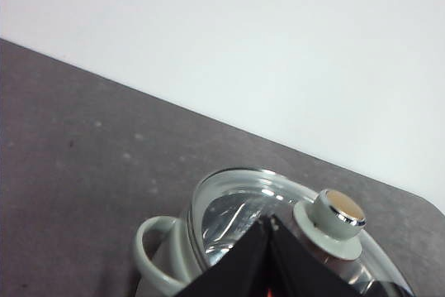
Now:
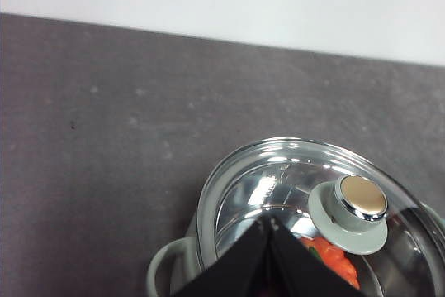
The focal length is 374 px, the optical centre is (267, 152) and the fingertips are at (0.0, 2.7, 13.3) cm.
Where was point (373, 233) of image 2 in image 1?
[349, 244]
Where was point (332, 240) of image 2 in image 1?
[317, 242]
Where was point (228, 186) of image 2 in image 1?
[215, 200]
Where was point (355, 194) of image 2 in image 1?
[338, 203]
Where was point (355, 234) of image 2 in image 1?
[334, 241]
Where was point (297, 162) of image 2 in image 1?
[280, 199]
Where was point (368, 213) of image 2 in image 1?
[349, 217]
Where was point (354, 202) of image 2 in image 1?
[337, 207]
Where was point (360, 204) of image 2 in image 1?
[342, 209]
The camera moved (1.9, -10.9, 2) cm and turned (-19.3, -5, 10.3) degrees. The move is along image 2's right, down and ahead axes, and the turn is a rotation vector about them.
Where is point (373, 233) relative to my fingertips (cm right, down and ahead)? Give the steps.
In image 1: (349, 244)
Lens distortion: small
Without the rotation = (349, 244) rotated by (19.3, 5, -10.3) degrees = (386, 98)
Shift in y = 98 - 233 = -135 px
Pixels from centre = 98 - 152 = -54 px
Depth = (focal length · move down - pixels from centre · move ahead) / shift = (374 · (-10.9) - (-54) · 2) / (-135) = (-4076.6 - (-108)) / (-135) = -3968.6 / (-135) = 29.4 cm
Right of the camera = (x - centre x) · depth / focal length = (373 - 267) · 29.4 / 374 = 8.3 cm
Down from the camera = (y - centre y) · depth / focal length = (233 - 152) · 29.4 / 374 = 6.4 cm
Offset = (right, down, depth) - fingertips = (8.3, 6.4, 29.4) - (0.0, 2.7, 13.3) = (8.3, 3.7, 16.1) cm
Between the fingers? no
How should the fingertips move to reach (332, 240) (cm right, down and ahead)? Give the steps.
In image 1: (317, 242)
Lens distortion: small
Without the rotation = (317, 242) rotated by (19.3, 5, -10.3) degrees = (354, 102)
Shift in y = 102 - 240 = -138 px
Pixels from centre = 102 - 152 = -50 px
Depth = (focal length · move down - pixels from centre · move ahead) / shift = (374 · (-10.9) - (-50) · 2) / (-138) = (-4076.6 - (-100)) / (-138) = -3976.6 / (-138) = 28.8 cm
Right of the camera = (x - centre x) · depth / focal length = (332 - 267) · 28.8 / 374 = 5.0 cm
Down from the camera = (y - centre y) · depth / focal length = (240 - 152) · 28.8 / 374 = 6.8 cm
Offset = (right, down, depth) - fingertips = (5.0, 6.8, 28.8) - (0.0, 2.7, 13.3) = (5.0, 4.1, 15.5) cm
Between the fingers? no
